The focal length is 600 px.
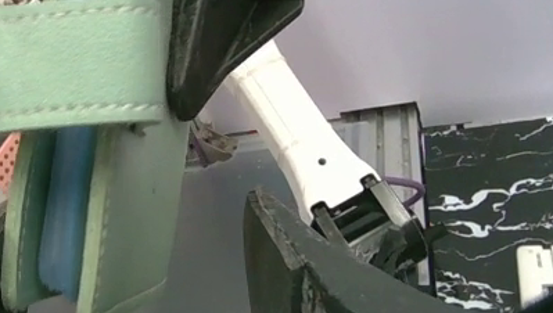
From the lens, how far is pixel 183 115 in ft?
0.517

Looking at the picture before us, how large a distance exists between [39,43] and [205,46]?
72 millimetres

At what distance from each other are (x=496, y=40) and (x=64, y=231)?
69.7cm

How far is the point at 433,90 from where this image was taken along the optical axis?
0.788 meters

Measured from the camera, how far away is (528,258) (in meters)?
0.564

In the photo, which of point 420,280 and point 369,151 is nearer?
point 420,280

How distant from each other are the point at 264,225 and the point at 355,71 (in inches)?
26.65

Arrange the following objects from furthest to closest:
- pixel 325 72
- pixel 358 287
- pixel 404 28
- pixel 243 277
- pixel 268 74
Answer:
pixel 325 72, pixel 404 28, pixel 243 277, pixel 268 74, pixel 358 287

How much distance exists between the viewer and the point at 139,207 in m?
0.130

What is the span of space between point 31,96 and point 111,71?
1.4 centimetres

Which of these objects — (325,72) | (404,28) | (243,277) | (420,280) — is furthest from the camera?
(325,72)

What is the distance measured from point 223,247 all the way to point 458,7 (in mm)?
378

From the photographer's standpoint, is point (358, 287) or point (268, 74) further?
point (268, 74)

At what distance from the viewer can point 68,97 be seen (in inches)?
3.71

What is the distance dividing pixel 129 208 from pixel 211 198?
26.10 inches

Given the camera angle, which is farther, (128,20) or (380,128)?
(380,128)

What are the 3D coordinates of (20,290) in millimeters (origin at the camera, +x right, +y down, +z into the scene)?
(-48, 25, 107)

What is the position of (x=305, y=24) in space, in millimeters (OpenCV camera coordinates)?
(33, -162, 745)

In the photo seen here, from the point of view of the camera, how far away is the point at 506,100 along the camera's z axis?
2.532ft

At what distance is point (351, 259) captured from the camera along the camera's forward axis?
10.3cm

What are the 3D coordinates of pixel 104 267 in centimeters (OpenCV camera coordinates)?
(-3.3, 2.2, 11.4)

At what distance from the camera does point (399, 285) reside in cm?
9.3

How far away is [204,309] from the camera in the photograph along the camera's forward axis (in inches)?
25.44
